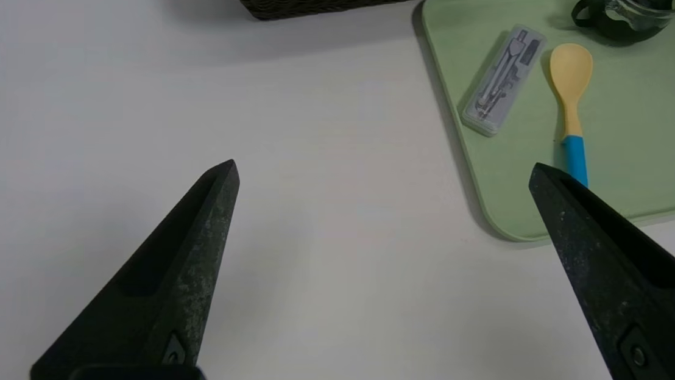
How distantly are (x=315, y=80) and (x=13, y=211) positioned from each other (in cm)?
27.4

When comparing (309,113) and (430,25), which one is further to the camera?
(430,25)

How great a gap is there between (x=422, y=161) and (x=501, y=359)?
165mm

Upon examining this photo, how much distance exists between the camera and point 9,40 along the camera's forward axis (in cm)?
39.1

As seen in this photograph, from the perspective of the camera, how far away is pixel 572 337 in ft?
0.937

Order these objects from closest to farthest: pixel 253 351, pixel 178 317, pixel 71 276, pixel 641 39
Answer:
pixel 178 317, pixel 253 351, pixel 71 276, pixel 641 39

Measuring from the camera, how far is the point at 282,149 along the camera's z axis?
0.344m

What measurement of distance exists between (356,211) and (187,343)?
0.244 m

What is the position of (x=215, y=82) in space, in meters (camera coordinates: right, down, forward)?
(-0.113, -0.100, 0.370)

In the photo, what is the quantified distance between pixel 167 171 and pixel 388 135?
0.193 meters

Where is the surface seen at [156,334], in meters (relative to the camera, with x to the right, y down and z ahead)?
(-0.032, 0.025, 0.071)

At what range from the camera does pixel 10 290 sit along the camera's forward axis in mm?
305

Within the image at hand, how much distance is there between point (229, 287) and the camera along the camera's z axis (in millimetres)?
303

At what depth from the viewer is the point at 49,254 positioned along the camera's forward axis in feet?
1.033

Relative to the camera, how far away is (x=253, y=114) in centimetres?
35.7

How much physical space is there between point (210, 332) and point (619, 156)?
373 millimetres

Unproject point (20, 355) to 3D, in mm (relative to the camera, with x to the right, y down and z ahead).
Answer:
(-225, 118, 289)

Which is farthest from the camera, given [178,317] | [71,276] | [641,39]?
[641,39]

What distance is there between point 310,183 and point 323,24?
172 millimetres

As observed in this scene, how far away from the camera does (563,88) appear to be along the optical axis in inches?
14.05

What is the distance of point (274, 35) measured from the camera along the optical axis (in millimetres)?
390

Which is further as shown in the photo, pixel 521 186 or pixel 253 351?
pixel 521 186

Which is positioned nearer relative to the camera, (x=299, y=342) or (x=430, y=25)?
(x=299, y=342)
